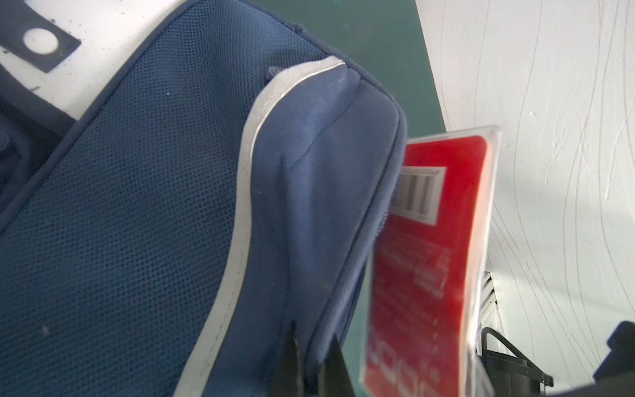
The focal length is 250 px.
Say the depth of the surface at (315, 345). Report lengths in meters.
0.084 m
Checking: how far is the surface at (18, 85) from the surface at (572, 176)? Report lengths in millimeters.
774 mm
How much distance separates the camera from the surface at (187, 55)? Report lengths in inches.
5.2 in
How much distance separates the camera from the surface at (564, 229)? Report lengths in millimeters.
565 mm
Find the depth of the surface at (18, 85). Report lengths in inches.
4.3 in
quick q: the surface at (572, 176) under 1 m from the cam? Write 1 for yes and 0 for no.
1
